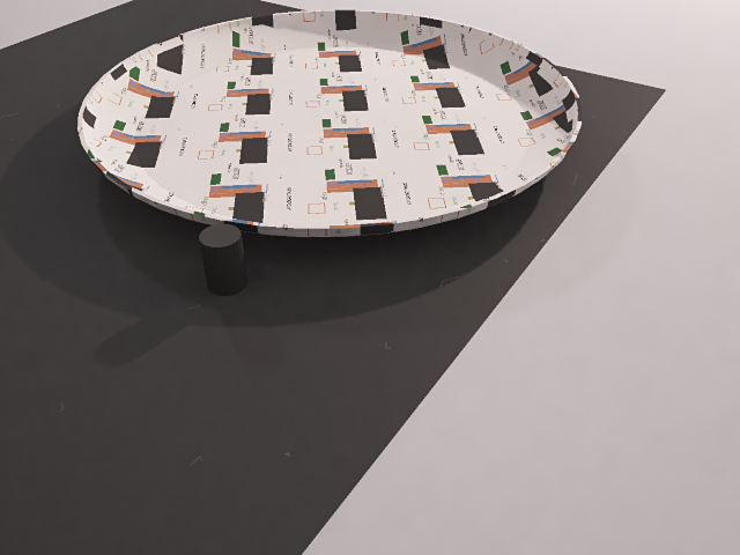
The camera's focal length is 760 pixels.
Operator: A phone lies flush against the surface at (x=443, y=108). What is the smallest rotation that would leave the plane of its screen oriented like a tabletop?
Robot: 0°
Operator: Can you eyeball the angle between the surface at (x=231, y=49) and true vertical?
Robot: 64°
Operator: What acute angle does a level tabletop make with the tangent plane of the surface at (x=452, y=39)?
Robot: 35°
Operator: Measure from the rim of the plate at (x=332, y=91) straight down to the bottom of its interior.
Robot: 16 mm
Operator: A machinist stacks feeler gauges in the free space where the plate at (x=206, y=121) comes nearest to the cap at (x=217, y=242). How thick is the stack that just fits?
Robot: 5 mm
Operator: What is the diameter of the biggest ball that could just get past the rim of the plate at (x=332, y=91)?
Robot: 255 mm
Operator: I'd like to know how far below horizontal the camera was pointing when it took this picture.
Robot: 38°
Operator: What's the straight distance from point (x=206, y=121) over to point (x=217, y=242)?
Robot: 144 mm
